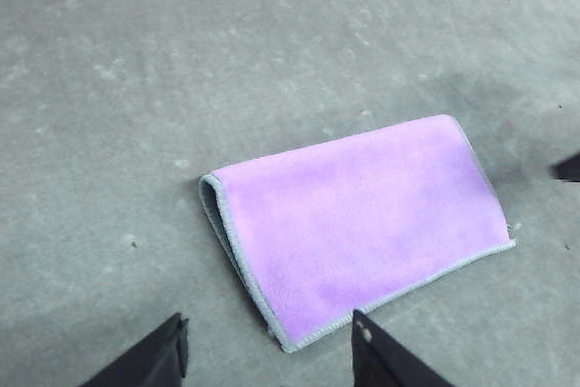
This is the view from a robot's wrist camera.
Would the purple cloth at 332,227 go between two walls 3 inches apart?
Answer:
no
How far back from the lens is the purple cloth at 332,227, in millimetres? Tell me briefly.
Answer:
Measured from the camera, the purple cloth at 332,227 is 322 millimetres away.
